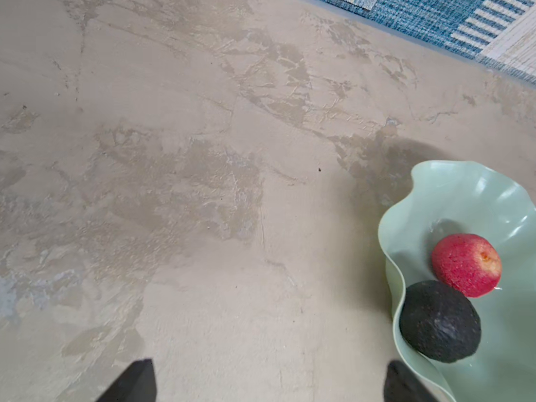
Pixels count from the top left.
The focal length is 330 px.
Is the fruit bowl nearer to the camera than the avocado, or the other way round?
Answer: Of the avocado and the fruit bowl, the shallower in depth is the avocado.
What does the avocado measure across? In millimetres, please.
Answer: To grasp the avocado, the gripper must open about 63 millimeters.
